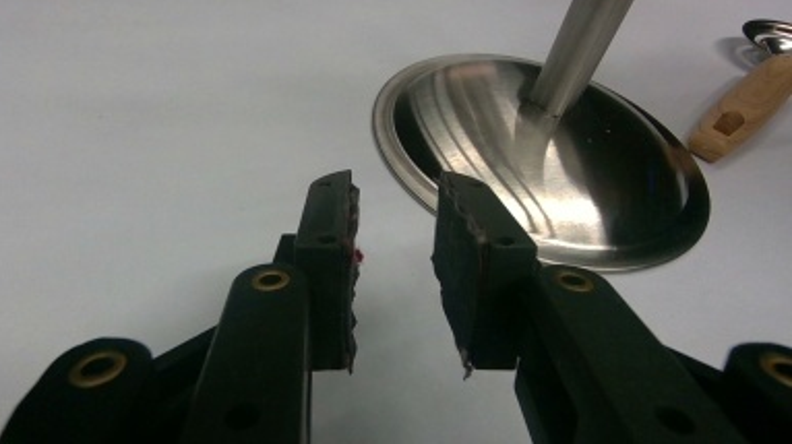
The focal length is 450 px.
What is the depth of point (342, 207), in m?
0.086
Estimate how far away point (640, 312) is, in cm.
14.4
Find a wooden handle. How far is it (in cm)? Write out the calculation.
Position in the image: (747, 106)
Edges: (729, 91), (761, 123)
Size in the image = sqrt((761 - 729)^2 + (123 - 91)^2) = 45 px
Actual size: about 2.1 cm
Distance from the camera = focal length * actual size / size in the image = 450 * 2.1 / 45 = 21.0 cm
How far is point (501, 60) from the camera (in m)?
0.245
